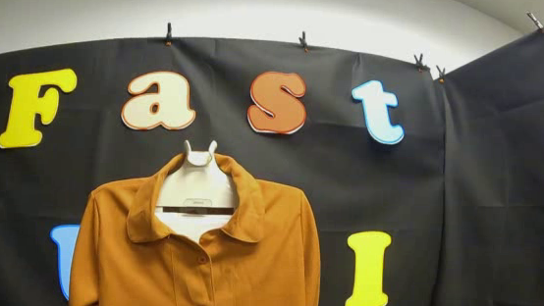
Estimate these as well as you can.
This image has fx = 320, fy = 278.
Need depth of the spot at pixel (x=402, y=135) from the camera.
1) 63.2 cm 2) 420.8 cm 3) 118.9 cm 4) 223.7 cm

3)

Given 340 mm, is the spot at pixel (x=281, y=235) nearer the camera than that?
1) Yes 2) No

2)

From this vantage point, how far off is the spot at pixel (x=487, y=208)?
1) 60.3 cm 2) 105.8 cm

2)

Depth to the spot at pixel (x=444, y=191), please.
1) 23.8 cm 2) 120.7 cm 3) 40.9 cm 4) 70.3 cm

2)

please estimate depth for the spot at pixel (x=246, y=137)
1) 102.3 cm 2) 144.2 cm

1)

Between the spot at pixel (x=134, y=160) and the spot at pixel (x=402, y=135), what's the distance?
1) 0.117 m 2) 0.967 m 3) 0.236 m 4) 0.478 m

2)

